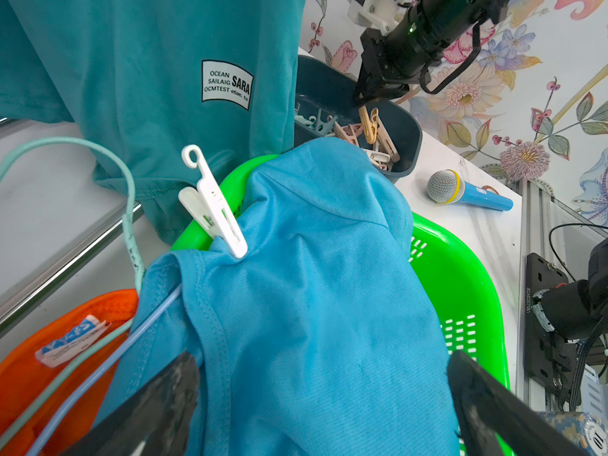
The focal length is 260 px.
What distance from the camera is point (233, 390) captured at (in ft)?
0.529

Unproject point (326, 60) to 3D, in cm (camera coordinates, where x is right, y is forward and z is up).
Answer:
(5.9, 61.7, 38.5)

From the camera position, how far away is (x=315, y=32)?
593mm

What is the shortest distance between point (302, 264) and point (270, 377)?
0.074 m

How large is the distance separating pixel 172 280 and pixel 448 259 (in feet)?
0.790

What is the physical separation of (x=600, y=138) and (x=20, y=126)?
864 millimetres

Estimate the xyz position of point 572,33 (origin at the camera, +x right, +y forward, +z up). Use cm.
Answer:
(43.1, 37.0, 29.2)

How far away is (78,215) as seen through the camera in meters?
0.274

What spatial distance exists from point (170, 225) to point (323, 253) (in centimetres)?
15.9

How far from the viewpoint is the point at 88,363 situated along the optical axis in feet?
0.437

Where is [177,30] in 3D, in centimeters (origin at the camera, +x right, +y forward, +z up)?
(-9.5, 19.9, 14.1)

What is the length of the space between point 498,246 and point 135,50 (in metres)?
0.517

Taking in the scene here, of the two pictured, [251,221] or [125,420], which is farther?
[251,221]

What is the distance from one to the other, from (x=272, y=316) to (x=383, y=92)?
11.14 inches

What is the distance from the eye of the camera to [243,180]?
0.223 m

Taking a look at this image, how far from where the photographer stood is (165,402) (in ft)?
0.270

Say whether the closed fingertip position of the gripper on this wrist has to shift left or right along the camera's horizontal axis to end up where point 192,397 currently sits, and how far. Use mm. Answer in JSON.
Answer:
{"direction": "left", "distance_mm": 48}

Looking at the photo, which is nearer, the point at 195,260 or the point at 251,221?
the point at 195,260

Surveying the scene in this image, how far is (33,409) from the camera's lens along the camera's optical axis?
0.119 metres

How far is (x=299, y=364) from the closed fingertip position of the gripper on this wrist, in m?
0.072

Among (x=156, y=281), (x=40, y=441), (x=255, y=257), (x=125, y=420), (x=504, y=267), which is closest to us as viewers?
(x=125, y=420)

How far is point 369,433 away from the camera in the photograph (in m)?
0.151

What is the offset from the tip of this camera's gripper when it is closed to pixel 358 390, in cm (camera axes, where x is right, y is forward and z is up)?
(2.8, 6.9, -5.0)

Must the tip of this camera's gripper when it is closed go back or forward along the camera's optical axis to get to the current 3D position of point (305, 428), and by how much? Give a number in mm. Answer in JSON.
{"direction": "forward", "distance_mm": 44}

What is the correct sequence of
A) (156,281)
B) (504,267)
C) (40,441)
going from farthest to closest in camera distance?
(504,267) → (156,281) → (40,441)

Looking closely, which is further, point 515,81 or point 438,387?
point 515,81

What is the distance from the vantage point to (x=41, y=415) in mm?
119
